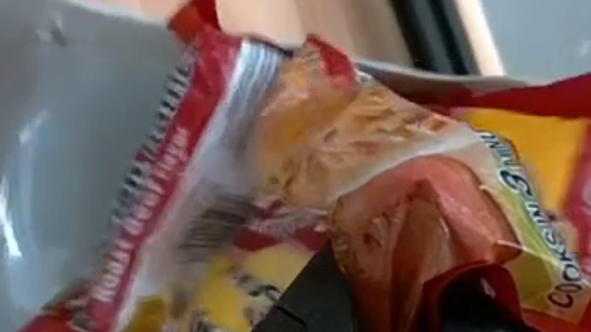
camera-to-point 67,172 distance (millimetres)	217
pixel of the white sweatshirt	white sweatshirt not found
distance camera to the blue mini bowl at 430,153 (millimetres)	not visible
depth to point 367,312 (millimetres)	84
